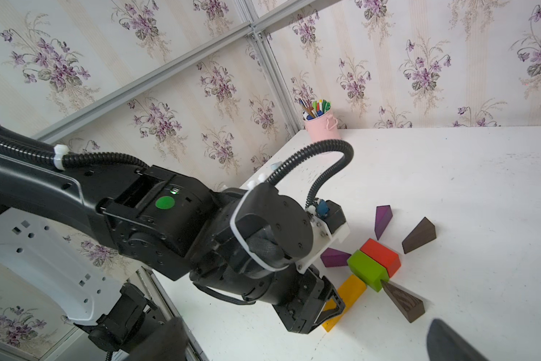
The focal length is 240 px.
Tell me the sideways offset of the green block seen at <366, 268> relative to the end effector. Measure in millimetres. 104 to the right
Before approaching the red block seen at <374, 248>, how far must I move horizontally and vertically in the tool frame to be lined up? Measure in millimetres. 122 to the right / 175 down
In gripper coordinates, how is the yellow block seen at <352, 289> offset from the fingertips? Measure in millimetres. 82 to the right / 218 down / 227 forward
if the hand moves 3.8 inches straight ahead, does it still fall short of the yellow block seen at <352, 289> Yes
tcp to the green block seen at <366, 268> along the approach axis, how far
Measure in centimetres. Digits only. 24.0
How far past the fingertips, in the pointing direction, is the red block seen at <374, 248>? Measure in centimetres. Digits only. 27.1
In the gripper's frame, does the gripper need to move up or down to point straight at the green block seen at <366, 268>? down
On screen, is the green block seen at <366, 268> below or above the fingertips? Above
